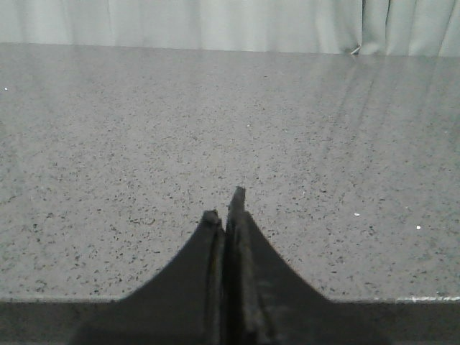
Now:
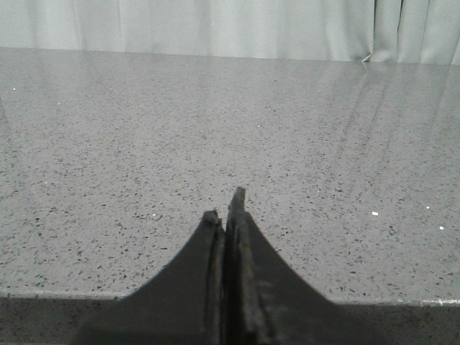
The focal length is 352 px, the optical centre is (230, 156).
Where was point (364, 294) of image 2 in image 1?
[343, 293]
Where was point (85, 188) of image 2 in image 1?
[81, 193]
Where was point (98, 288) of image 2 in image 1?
[96, 292]
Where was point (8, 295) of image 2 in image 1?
[11, 299]
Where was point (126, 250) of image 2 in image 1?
[121, 254]
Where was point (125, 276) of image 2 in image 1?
[120, 280]
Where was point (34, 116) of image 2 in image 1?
[26, 117]
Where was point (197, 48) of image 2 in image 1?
[187, 42]
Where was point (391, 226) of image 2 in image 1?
[371, 226]
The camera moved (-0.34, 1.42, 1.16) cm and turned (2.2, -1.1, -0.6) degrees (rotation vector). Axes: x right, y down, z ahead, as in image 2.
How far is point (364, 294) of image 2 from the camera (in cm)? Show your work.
In image 1: (343, 293)
Lens distortion: small
Corrected for the turn = (343, 293) rotated by (-2.2, 1.1, 0.6) degrees = (351, 311)
Disparity in y = 311 − 294 = 17 px
Pixels from centre = 311 − 156 = 155 px
Depth = (focal length × move down − pixels from centre × move ahead) / disparity = (352 × 1.42 − 155 × 1.16) / 17 = (499.84 − 179.8) / 17 = 320.04 / 17 = 18.8 cm
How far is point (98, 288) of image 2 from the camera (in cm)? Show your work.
In image 1: (96, 292)
Lens distortion: small
Corrected for the turn = (96, 292) rotated by (-2.2, 1.1, 0.6) degrees = (100, 305)
Disparity in y = 305 − 288 = 17 px
Pixels from centre = 305 − 156 = 149 px
Depth = (focal length × move down − pixels from centre × move ahead) / disparity = (352 × 1.42 − 149 × 1.16) / 17 = (499.84 − 172.84) / 17 = 327 / 17 = 19.2 cm
